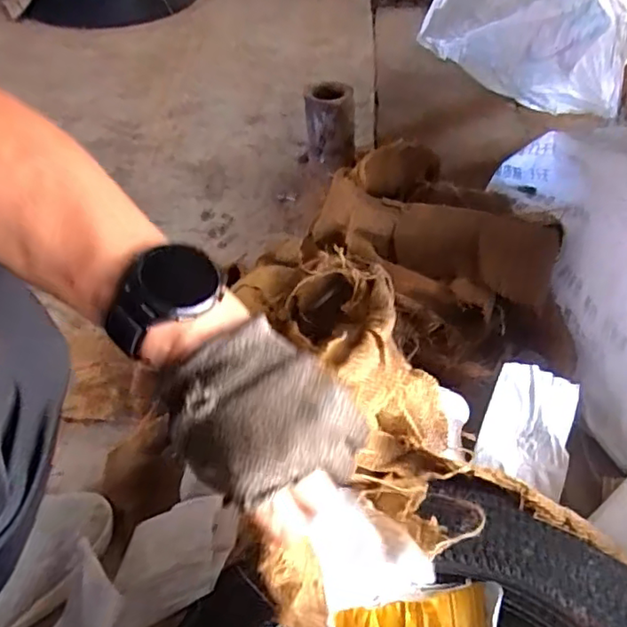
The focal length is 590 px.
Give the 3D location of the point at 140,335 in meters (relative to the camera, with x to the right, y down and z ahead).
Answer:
(-0.090, 0.012, 0.324)

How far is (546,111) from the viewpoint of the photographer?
1152 mm

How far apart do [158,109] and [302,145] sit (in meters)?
0.328

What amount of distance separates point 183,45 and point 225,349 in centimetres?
142.2

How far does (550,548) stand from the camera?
0.426m

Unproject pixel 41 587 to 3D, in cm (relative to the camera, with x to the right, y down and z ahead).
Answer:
(-24.1, 24.8, 55.3)

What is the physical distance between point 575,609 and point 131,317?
327 mm

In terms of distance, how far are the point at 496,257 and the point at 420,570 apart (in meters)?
0.449

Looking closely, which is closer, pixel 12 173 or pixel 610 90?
pixel 12 173

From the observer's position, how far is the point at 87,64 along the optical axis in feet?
5.080

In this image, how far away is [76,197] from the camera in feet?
1.109

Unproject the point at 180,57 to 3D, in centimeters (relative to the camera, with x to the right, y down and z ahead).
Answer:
(-31.1, -61.8, 148.2)

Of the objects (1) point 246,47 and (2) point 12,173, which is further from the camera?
(1) point 246,47

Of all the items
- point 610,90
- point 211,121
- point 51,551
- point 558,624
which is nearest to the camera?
point 558,624

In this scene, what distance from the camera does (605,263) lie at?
2.192ft

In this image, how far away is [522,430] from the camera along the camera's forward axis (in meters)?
0.593

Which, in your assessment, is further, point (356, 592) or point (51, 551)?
point (51, 551)

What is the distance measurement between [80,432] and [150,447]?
5.68 inches

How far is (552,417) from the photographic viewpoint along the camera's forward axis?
58.8 cm

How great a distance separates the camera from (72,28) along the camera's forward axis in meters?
1.591

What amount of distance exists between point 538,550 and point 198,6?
1707 mm

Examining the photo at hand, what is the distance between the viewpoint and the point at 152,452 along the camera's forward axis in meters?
0.620

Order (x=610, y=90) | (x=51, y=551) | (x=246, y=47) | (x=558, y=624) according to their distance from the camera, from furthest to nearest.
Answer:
1. (x=246, y=47)
2. (x=610, y=90)
3. (x=51, y=551)
4. (x=558, y=624)
